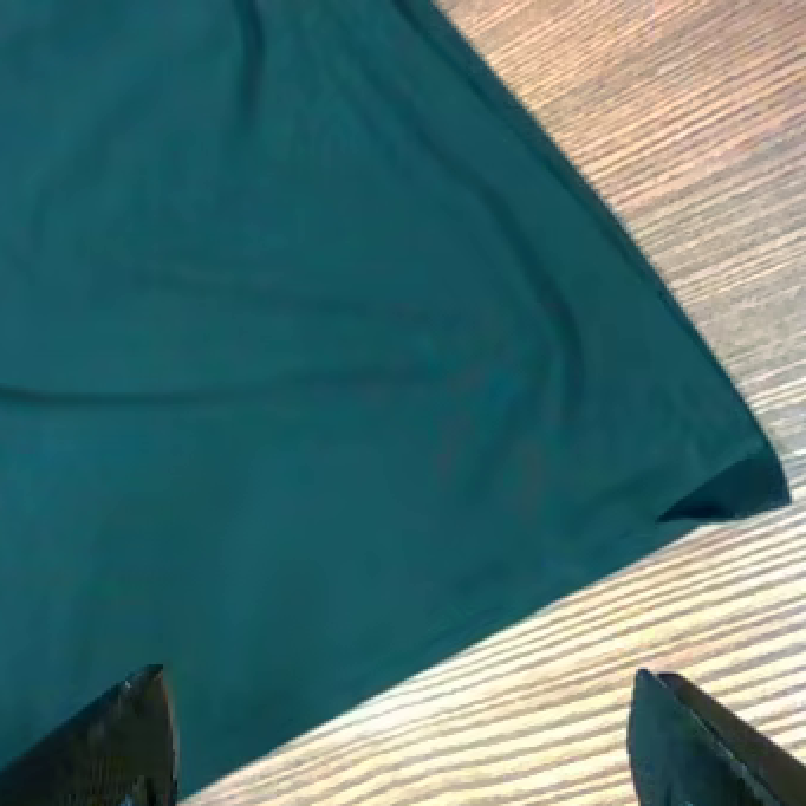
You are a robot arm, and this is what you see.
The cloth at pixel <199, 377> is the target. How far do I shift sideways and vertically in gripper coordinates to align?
Left 4.0 inches; down 2.1 inches.
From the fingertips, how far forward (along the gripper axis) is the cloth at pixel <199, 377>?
About 9.8 inches.
